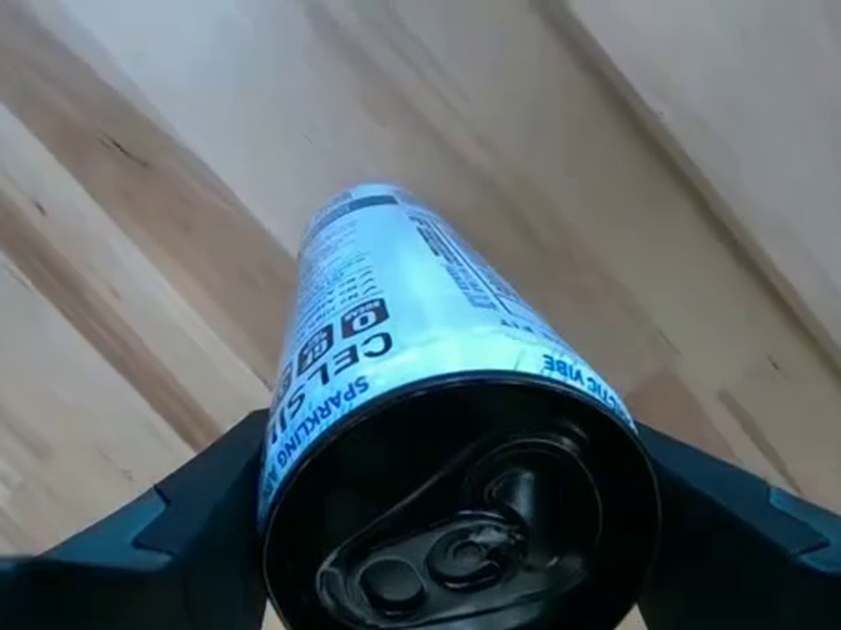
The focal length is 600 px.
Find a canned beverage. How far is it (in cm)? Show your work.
Pixel: (457, 488)
Opposite edges: (271, 422), (635, 425)
Span in the image = √((635 - 271)² + (425 - 422)²) = 364 px
Real span ≈ 4.7 cm
Depth = focal length · real span / span in the image = 600 · 4.7 / 364 = 7.7 cm
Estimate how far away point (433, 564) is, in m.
0.078
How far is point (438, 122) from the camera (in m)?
0.218
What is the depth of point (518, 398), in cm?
7.2
